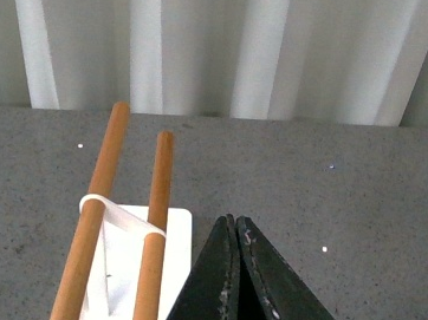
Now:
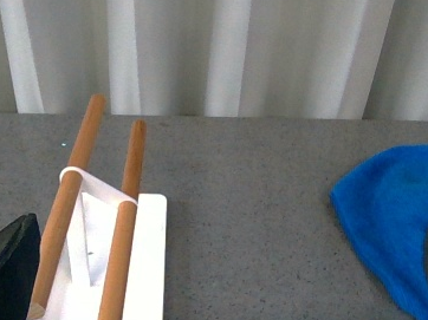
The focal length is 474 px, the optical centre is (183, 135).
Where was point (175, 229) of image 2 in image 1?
[200, 250]
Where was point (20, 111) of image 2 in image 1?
[34, 106]
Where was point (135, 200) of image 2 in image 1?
[163, 231]
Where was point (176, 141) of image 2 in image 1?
[201, 145]
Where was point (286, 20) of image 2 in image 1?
[326, 18]
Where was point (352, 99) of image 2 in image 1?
[392, 105]
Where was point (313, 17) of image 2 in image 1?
[355, 15]
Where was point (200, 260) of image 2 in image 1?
hidden
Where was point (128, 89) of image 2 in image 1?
[150, 86]
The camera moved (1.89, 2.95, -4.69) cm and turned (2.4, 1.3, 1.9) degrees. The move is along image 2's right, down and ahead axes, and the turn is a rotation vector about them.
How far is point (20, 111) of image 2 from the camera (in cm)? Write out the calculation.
In image 1: (34, 106)
Lens distortion: small
Corrected for the turn = (34, 106) rotated by (-2.4, -1.3, -1.9) degrees = (22, 131)
Parallax in y = 131 − 111 = 20 px
Pixels from centre = 131 − 135 = -4 px
Depth = (focal length × move down − pixels from centre × move ahead) / parallax = (474 × 2.95 − (-4) × (-4.69)) / 20 = (1398.3 − 18.76) / 20 = 1379.54 / 20 = 69.0 cm
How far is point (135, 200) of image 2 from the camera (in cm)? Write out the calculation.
In image 1: (163, 231)
Lens distortion: small
Corrected for the turn = (163, 231) rotated by (-2.4, -1.3, -1.9) degrees = (156, 253)
Parallax in y = 253 − 200 = 53 px
Pixels from centre = 253 − 135 = 118 px
Depth = (focal length × move down − pixels from centre × move ahead) / parallax = (474 × 2.95 − 118 × (-4.69)) / 53 = (1398.3 − (-553.42)) / 53 = 1951.72 / 53 = 36.8 cm
